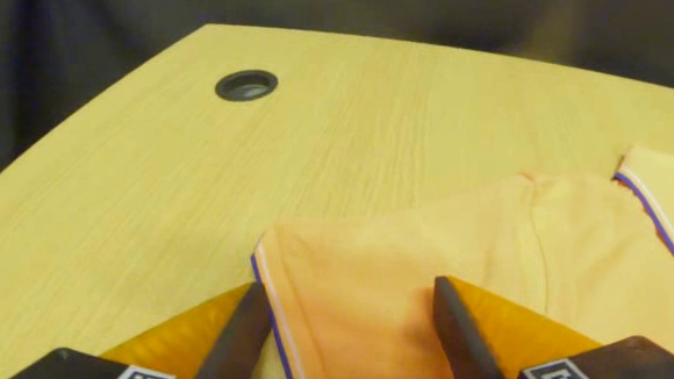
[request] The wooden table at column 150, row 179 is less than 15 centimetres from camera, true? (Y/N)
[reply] N
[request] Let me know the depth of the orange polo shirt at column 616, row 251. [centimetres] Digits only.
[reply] 16.7
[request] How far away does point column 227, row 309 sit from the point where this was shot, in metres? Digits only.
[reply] 0.129
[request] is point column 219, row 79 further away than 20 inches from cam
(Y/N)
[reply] N
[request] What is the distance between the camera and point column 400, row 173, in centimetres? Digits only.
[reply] 22.9
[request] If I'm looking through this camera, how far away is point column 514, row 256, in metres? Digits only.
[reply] 0.179
